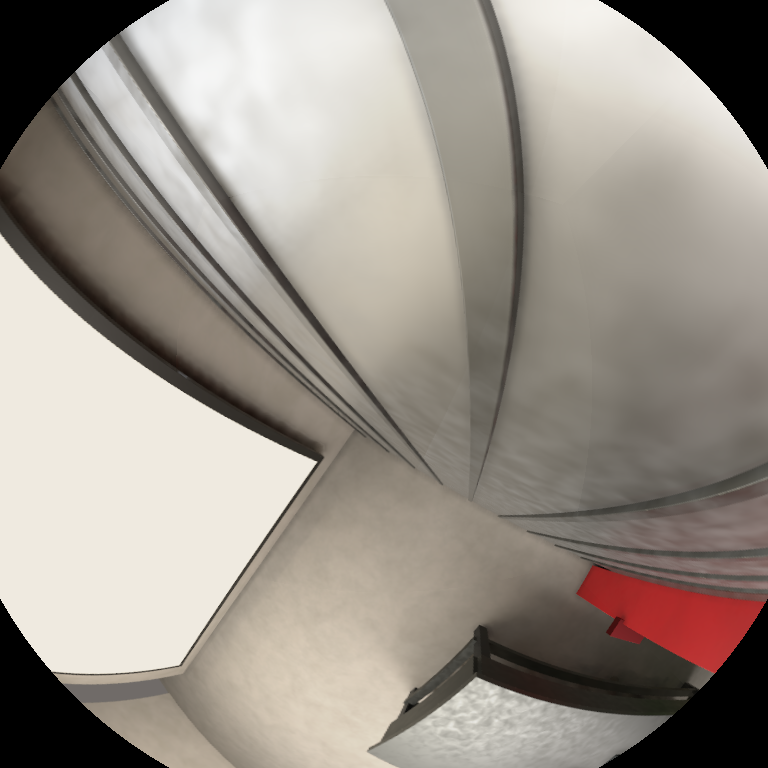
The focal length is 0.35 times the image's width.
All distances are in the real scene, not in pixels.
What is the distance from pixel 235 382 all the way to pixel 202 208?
112.8 centimetres

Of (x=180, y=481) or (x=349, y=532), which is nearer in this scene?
(x=180, y=481)

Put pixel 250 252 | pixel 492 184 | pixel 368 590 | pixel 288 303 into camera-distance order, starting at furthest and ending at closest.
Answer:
1. pixel 368 590
2. pixel 288 303
3. pixel 250 252
4. pixel 492 184

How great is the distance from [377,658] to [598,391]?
2411 mm

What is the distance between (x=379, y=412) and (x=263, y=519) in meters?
1.590

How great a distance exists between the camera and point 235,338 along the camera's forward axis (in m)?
1.108

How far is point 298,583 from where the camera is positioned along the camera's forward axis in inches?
68.34

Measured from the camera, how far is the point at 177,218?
286mm

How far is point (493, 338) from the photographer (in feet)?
0.464

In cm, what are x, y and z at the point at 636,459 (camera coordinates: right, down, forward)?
(21.1, 6.3, 14.3)

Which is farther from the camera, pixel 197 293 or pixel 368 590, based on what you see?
pixel 368 590

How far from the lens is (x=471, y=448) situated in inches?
15.12

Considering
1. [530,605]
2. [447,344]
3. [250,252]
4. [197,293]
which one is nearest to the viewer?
[447,344]

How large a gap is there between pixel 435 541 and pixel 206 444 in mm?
1608

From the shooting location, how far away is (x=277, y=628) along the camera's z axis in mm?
1534

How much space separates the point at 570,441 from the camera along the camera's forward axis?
19.9 cm

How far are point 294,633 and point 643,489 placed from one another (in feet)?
8.776

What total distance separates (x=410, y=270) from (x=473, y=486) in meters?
0.808

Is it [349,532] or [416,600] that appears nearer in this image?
[416,600]

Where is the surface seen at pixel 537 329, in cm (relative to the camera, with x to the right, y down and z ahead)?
(8.5, -3.0, 12.7)

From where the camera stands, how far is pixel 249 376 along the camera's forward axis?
125.6 centimetres

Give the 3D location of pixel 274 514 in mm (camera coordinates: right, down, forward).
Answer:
(-806, 960, 1675)

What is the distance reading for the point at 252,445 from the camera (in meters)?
1.311
